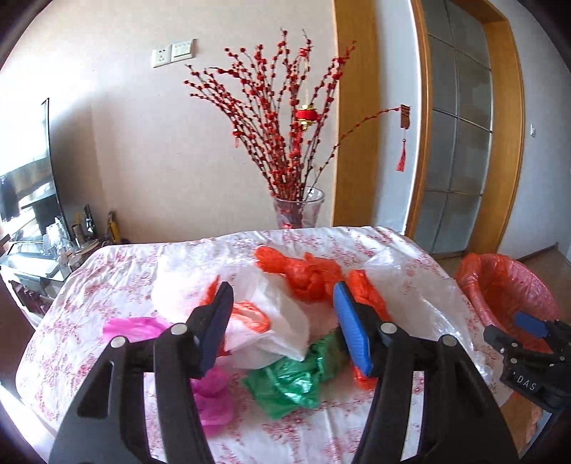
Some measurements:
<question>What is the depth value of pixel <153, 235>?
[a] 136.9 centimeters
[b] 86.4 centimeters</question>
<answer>[b] 86.4 centimeters</answer>
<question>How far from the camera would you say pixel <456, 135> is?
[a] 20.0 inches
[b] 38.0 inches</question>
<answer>[b] 38.0 inches</answer>
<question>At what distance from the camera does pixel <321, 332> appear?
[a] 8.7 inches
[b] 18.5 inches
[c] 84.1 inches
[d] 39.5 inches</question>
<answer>[a] 8.7 inches</answer>
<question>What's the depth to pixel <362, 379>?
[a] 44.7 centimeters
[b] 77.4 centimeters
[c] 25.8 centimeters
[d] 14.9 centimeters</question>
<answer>[d] 14.9 centimeters</answer>
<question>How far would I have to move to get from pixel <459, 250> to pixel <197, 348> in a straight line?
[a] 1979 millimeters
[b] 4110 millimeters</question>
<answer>[a] 1979 millimeters</answer>
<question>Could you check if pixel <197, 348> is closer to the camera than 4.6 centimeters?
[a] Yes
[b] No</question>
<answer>[b] No</answer>
